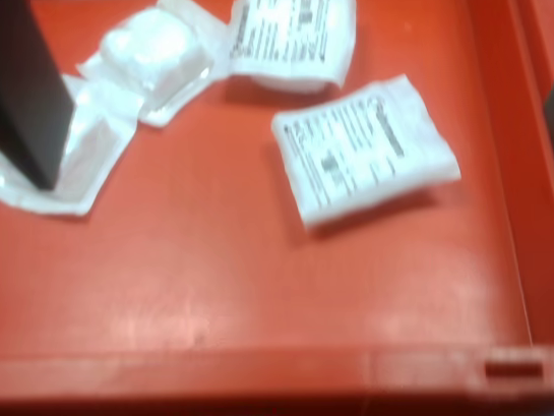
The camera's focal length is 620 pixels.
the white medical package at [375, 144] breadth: 0.084 m.
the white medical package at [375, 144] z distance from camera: 0.335 m.
